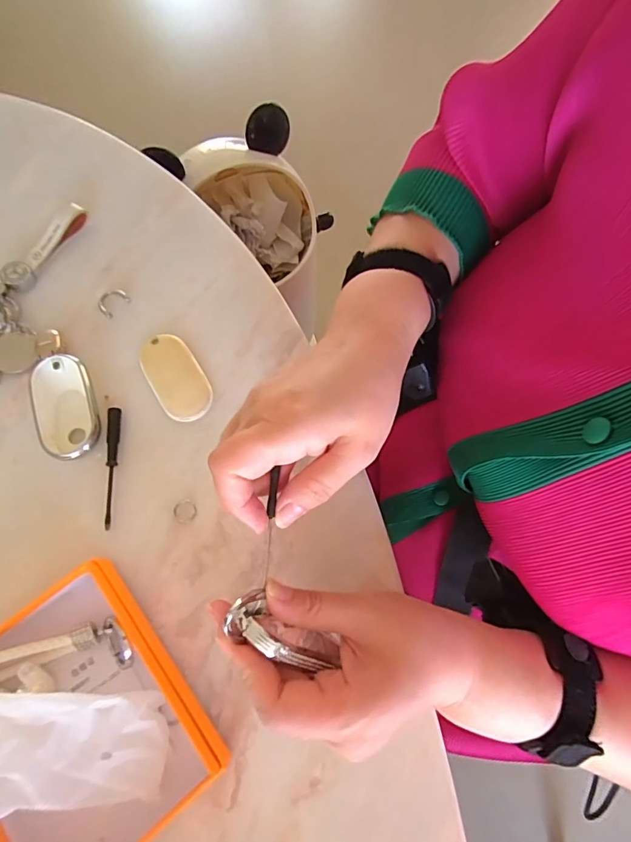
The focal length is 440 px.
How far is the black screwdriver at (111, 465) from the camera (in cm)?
31.6
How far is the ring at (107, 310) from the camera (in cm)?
36.7
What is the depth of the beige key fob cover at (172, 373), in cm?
34.1
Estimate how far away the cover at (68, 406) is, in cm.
32.7
